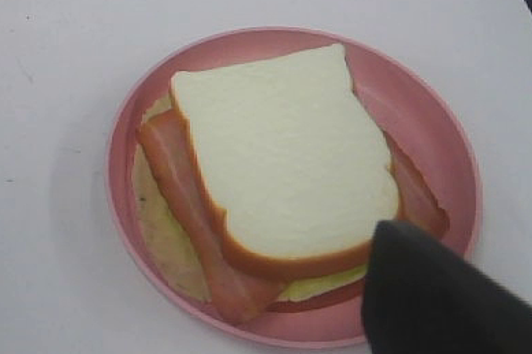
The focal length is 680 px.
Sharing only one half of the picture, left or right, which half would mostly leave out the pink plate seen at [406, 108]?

left

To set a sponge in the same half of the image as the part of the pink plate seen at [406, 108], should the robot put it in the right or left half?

right

